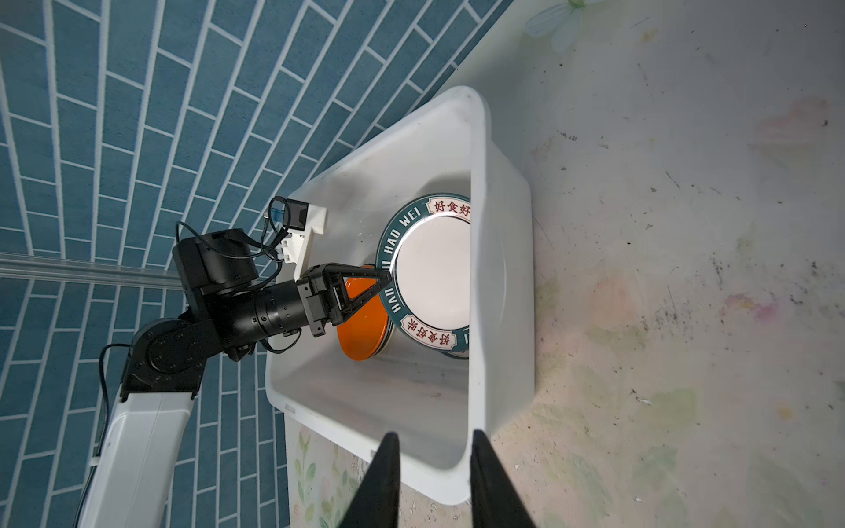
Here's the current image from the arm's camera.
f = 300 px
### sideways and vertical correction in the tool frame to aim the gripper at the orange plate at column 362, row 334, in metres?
left: 0.109, then down: 0.223

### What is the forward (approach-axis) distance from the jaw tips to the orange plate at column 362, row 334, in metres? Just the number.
0.349

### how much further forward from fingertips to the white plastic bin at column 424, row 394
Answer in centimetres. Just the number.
24.3

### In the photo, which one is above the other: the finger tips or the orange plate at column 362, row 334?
the orange plate at column 362, row 334

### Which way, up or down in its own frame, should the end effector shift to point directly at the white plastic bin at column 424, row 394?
down

